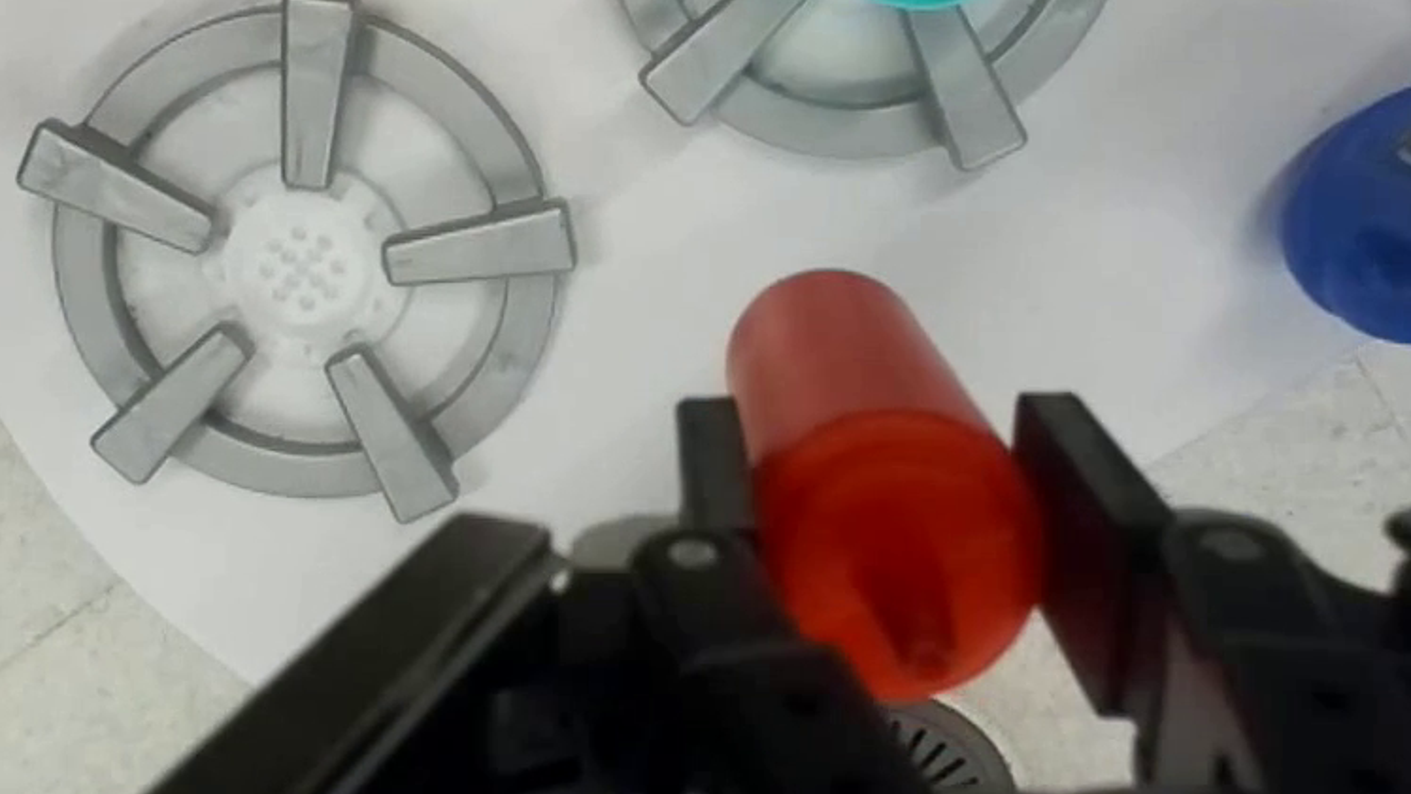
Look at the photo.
greater camera distance (the red bottle, the burner located at (310,259)): the burner
the red bottle located at (896,504) / the burner located at (310,259) distance: 24 centimeters
the burner located at (310,259) width across: 13 centimeters
